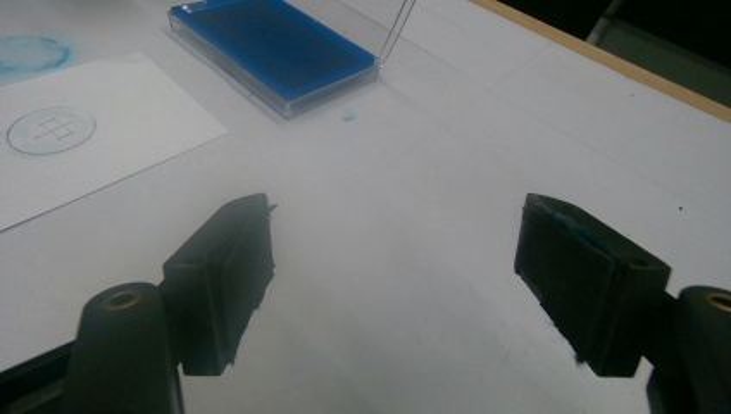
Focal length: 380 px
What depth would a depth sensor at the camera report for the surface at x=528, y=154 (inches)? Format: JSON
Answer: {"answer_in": 10.0}
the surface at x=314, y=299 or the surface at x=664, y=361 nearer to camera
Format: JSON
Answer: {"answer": "surface at x=664, y=361"}
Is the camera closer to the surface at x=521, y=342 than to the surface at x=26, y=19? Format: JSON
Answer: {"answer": true}
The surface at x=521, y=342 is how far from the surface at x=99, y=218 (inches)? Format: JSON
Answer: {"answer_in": 7.8}
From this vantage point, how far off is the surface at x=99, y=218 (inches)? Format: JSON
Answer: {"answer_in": 6.7}
